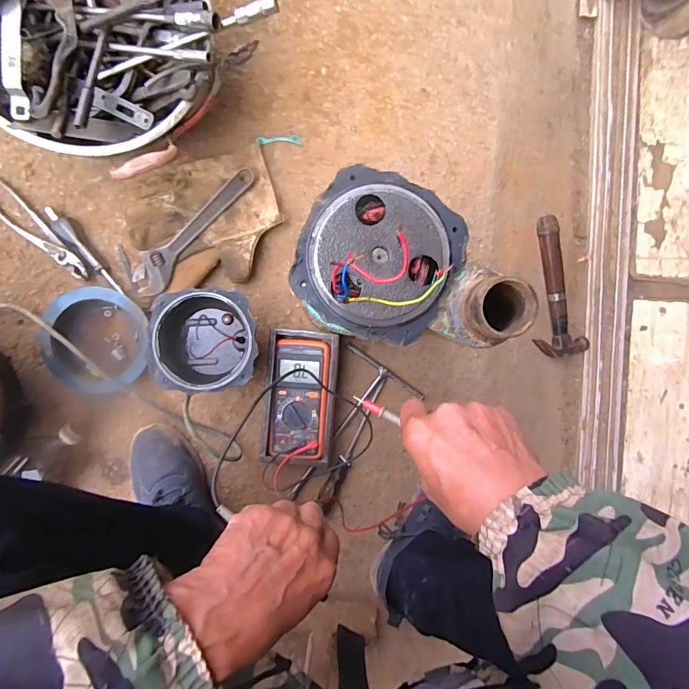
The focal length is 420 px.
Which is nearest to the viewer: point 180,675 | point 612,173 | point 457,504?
point 180,675

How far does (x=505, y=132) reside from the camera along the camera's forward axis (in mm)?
708

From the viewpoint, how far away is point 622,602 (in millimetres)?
209

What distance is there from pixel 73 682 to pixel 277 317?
0.521 m

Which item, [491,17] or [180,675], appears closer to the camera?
[180,675]

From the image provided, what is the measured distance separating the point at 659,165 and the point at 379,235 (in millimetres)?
776

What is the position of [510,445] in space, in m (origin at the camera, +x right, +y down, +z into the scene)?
(0.115, 0.070, 0.292)

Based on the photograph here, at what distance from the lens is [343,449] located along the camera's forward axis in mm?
694

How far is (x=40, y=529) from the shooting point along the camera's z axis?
312mm

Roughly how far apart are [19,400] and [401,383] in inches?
24.06

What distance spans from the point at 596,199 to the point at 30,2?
0.907 m

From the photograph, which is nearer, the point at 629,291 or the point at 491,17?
the point at 491,17

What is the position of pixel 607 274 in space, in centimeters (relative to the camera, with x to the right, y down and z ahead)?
(49.5, -13.2, 79.3)

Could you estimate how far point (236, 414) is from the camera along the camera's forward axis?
0.692m

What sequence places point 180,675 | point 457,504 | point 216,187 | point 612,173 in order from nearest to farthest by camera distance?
1. point 180,675
2. point 457,504
3. point 216,187
4. point 612,173

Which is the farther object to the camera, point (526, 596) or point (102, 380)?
point (102, 380)

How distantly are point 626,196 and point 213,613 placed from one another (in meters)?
0.935

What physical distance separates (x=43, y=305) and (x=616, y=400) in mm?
1024

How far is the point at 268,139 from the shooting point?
0.670m

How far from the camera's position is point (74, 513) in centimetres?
35.6

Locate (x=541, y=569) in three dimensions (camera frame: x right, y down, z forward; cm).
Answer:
(10.6, 12.1, 22.7)

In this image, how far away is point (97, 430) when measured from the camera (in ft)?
2.212

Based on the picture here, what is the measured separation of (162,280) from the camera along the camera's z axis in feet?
2.130
